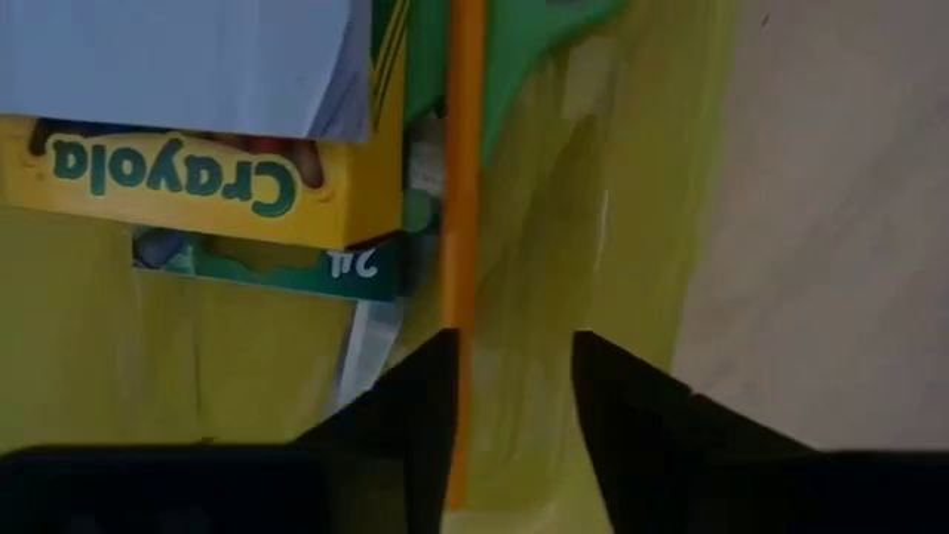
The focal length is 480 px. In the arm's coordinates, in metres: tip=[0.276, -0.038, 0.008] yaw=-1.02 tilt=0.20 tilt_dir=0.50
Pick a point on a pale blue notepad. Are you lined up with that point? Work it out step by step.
Pale blue notepad: pixel (177, 60)
Where the gripper would land: (514, 329)
Offset right in the image ≈ -0.062 m
Offset up in the image ≈ 0.060 m
Image right, in the arm's axes = (cos(yaw), sin(yaw)) = (cos(-1.02), sin(-1.02)) = (0.523, -0.852)
Image up, in the arm's axes = (-sin(yaw), cos(yaw)) = (0.852, 0.523)
Move = offset right × image right + offset up × image up = -0.062 × (0.523, -0.852) + 0.060 × (0.852, 0.523) = (0.019, 0.084) m
New position = tip + move = (0.276, -0.038) + (0.019, 0.084) = (0.295, 0.046) m
Length of the move = √(0.019² + 0.084²) = 0.086 m
Lined up (within 0.02 m)? 0.086 ≥ 0.02, so no
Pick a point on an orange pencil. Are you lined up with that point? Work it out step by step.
Orange pencil: pixel (463, 223)
Where the gripper would land: (514, 329)
Offset right in the image ≈ -0.013 m
Offset up in the image ≈ 0.030 m
Image right, in the arm's axes = (cos(yaw), sin(yaw)) = (cos(-1.02), sin(-1.02)) = (0.523, -0.852)
Image up, in the arm's axes = (-sin(yaw), cos(yaw)) = (0.852, 0.523)
Move = offset right × image right + offset up × image up = -0.013 × (0.523, -0.852) + 0.030 × (0.852, 0.523) = (0.019, 0.027) m
New position = tip + move = (0.276, -0.038) + (0.019, 0.027) = (0.295, -0.011) m
Length of the move = √(0.019² + 0.027²) = 0.033 m
Lined up (within 0.02 m)? 0.033 ≥ 0.02, so no
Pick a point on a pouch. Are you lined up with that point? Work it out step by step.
Pouch: pixel (519, 423)
Where the gripper would land: (514, 329)
Offset right in the image ≈ 0.002 m
Offset up in the image ≈ -0.028 m
Image right, in the arm's axes = (cos(yaw), sin(yaw)) = (cos(-1.02), sin(-1.02)) = (0.523, -0.852)
Image up, in the arm's axes = (-sin(yaw), cos(yaw)) = (0.852, 0.523)
Move = offset right × image right + offset up × image up = 0.002 × (0.523, -0.852) + (-0.028) × (0.852, 0.523) = (-0.023, -0.016) m
New position = tip + move = (0.276, -0.038) + (-0.023, -0.016) = (0.253, -0.054) m
Length of the move = √((-0.023)² + (-0.016)²) = 0.028 m
Lined up (within 0.02 m)? 0.028 ≥ 0.02, so no
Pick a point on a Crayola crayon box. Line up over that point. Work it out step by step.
Crayola crayon box: pixel (194, 177)
Where the gripper would land: (514, 329)
Offset right in the image ≈ -0.064 m
Offset up in the image ≈ 0.041 m
Image right, in the arm's axes = (cos(yaw), sin(yaw)) = (cos(-1.02), sin(-1.02)) = (0.523, -0.852)
Image up, in the arm's axes = (-sin(yaw), cos(yaw)) = (0.852, 0.523)
Move = offset right × image right + offset up × image up = -0.064 × (0.523, -0.852) + 0.041 × (0.852, 0.523) = (0.001, 0.076) m
New position = tip + move = (0.276, -0.038) + (0.001, 0.076) = (0.277, 0.038) m
Length of the move = √(0.001² + 0.076²) = 0.076 m
Lined up to begin with (within 0.02 m)? 0.076 ≥ 0.02, so no
